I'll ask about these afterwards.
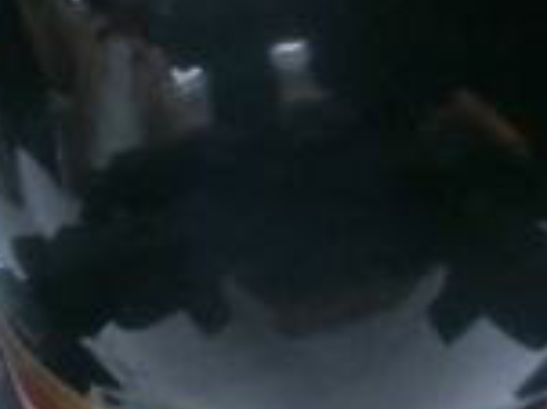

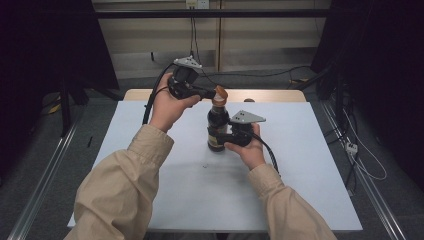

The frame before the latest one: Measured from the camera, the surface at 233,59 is 4.0 centimetres away.
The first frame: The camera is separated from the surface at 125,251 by 4.5 centimetres.
